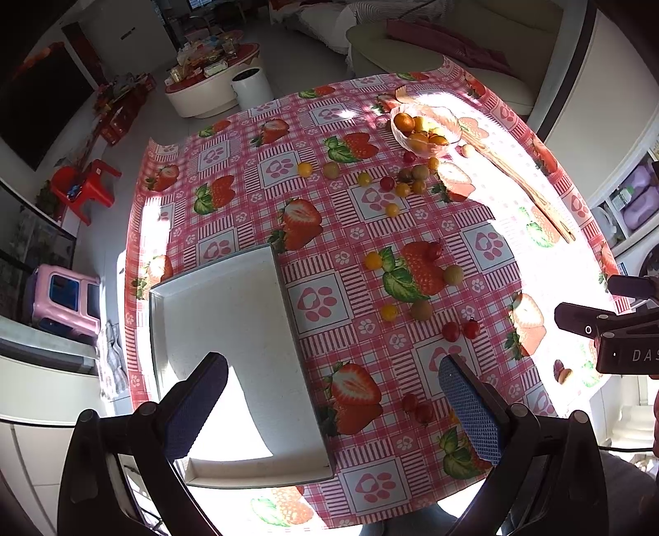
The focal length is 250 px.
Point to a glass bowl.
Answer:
[424,128]

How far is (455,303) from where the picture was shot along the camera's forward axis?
287mm

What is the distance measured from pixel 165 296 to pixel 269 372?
0.682ft

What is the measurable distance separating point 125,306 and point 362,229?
36.4cm

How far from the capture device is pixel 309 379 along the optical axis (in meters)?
0.273

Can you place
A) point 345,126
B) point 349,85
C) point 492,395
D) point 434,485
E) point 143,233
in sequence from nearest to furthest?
point 492,395 → point 434,485 → point 143,233 → point 345,126 → point 349,85

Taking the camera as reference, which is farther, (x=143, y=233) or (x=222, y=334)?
(x=143, y=233)

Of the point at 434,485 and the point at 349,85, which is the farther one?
the point at 349,85

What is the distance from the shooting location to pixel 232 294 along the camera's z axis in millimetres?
322

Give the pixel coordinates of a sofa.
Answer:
[391,53]

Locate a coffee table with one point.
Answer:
(210, 87)

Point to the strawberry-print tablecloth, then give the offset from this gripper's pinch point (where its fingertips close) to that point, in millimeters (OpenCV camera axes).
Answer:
(321, 297), offset (-12, -15, 179)

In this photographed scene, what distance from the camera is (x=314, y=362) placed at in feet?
0.935

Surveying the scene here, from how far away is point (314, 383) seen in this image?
27.7 cm

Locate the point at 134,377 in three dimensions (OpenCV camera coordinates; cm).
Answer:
(-27.5, 13.3, 25.5)

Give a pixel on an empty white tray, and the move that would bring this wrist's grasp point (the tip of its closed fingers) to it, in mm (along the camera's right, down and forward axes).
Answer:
[231,330], offset (-129, 28, 174)

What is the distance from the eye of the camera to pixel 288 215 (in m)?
0.355

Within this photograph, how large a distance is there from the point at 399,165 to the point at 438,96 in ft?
0.903

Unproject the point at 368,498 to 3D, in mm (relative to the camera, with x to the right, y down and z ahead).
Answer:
(43, 258, 219)

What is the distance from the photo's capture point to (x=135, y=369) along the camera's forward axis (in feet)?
0.864

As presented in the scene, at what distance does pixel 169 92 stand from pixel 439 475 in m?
2.140

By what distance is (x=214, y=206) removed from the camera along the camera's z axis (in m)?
0.383
